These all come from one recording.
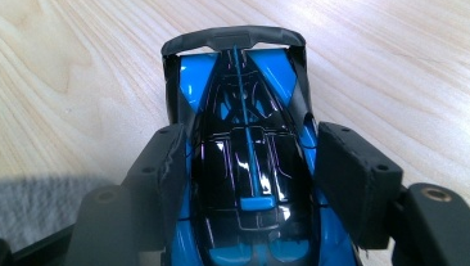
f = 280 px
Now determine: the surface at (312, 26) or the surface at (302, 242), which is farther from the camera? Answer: the surface at (312, 26)
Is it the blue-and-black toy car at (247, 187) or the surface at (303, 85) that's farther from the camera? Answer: the surface at (303, 85)
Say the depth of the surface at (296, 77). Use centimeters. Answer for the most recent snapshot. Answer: about 11.0 cm
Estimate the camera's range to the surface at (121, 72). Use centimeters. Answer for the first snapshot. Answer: about 16.7 cm
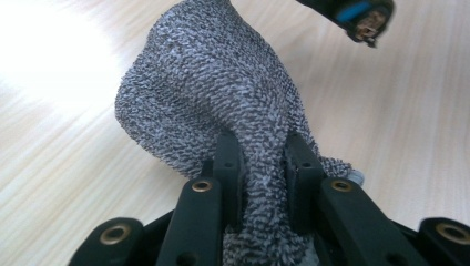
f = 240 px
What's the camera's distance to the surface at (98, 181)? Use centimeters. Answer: about 17.4 cm
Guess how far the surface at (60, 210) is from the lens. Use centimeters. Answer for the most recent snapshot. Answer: about 16.4 cm
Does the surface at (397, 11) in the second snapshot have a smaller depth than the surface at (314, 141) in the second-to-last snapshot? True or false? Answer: false
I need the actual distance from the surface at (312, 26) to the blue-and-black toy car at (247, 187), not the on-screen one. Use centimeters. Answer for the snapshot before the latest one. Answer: about 14.5 cm
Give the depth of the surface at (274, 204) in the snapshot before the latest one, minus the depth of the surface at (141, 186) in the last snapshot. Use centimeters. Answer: -9.1 cm
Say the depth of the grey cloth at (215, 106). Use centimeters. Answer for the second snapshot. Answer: about 8.9 cm
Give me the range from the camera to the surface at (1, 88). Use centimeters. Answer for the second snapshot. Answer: about 22.0 cm
